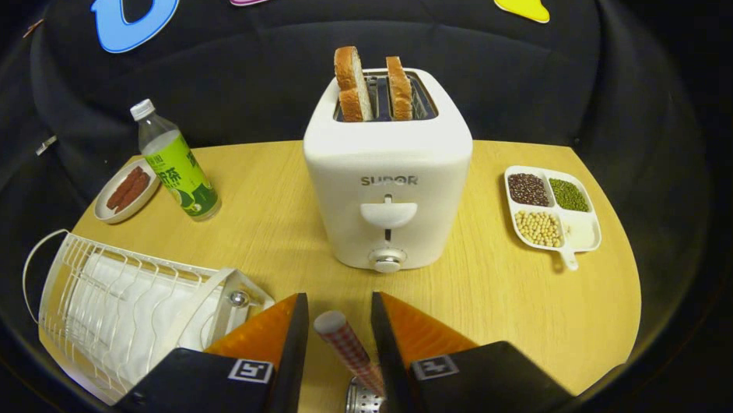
The white plate @ [139, 200] nearer to the lens than the wooden table @ [504, 294]? Answer in JSON.
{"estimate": false}
Tell me the distance between the white toaster @ [387, 185] and the spot at [503, 251]. Answer in millimeters. Answer in JSON.
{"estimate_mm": 200}
How far is it from the spot at [278, 42] over to the spot at [493, 234], in millimeters? Answer in JSON.
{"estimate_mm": 507}
the camera and the spoon @ [348, 348] less than 50 millimetres apart? Answer in JSON.
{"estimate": false}
How much distance lies between the green-labelled bottle @ [177, 165] and the white plate @ [139, 200], point to point, in millimeters? Answer in JSON.
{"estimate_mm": 210}
Say the depth of the green-labelled bottle @ [177, 165]. Answer in millimeters. Answer in JSON.
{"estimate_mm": 254}
Tell me how far into the scene the white toaster @ [387, 185] sits, measured from the camera. Answer in millimeters. Answer in JSON.
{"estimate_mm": 163}
How distant is the wooden table @ [504, 294] from the spot at [380, 23], in millimeters? Answer in JSON.
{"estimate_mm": 508}
